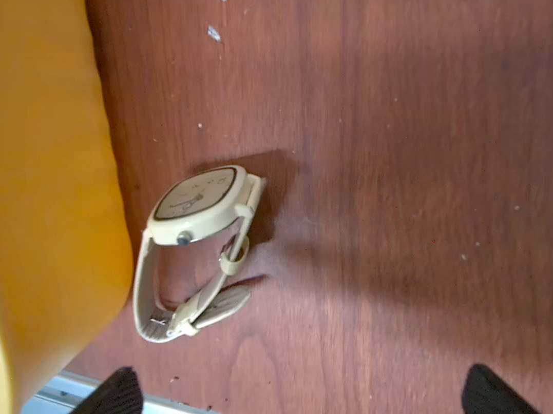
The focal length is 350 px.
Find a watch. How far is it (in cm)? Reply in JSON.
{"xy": [215, 197], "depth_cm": 11.1}
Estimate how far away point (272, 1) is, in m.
0.115
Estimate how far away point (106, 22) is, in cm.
13.2
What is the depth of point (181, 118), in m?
0.132
